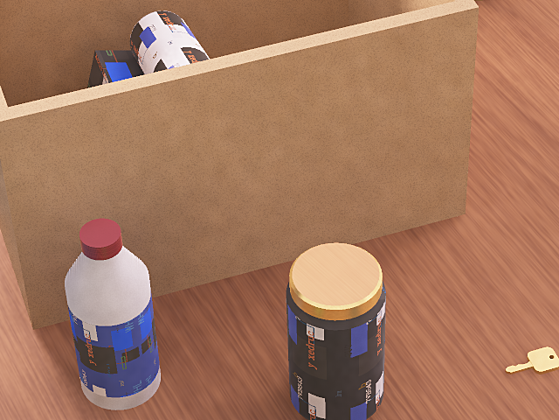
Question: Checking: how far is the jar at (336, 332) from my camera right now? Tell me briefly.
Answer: The jar at (336, 332) sits about 1.20 m away.

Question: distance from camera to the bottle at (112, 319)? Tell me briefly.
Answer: The depth is 1.23 m.

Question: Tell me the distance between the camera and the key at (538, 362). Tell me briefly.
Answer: Approximately 1.31 m.

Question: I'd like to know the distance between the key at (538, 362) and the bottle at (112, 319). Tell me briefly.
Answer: It's about 0.34 m.

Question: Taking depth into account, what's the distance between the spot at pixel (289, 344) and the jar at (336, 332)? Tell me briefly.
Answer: About 0.06 m, straight-line.

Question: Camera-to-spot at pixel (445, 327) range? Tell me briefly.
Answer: Somewhere near 1.35 m.

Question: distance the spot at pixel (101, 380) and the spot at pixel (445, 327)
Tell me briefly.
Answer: That's roughly 0.28 m.

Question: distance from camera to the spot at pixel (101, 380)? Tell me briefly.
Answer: Maybe 1.27 m.

